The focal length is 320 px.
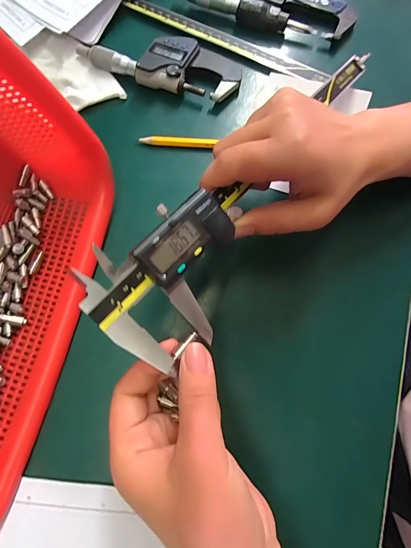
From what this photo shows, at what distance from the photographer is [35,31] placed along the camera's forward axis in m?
0.283

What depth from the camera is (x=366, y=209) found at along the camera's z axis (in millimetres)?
271

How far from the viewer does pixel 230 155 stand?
17.8cm

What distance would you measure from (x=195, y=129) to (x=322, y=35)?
0.510ft

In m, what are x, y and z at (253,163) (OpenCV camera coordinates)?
(0.026, -0.063, 0.174)

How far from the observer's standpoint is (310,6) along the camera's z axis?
29.6cm

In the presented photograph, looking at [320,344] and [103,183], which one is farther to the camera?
[320,344]

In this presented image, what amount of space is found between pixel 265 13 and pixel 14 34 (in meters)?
0.250

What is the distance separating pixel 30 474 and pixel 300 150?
27.1 centimetres

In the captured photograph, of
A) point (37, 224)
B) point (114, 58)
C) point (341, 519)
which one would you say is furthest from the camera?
point (114, 58)

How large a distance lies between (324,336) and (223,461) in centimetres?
14.9

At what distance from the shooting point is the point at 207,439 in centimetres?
15.4

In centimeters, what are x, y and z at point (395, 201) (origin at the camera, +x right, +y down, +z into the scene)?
(15.3, -6.1, 26.4)

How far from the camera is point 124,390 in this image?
0.186 m

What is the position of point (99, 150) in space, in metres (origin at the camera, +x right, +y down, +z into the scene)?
(-0.081, -0.095, 0.228)

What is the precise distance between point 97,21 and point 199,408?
14.48 inches

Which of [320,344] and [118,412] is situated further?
[320,344]

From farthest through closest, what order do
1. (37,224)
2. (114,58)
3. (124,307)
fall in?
(114,58) → (37,224) → (124,307)

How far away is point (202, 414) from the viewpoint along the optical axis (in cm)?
16.1

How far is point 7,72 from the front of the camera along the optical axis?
160 mm

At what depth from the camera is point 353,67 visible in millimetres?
249

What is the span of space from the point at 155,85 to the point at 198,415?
27.5 centimetres

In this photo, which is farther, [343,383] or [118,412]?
[343,383]
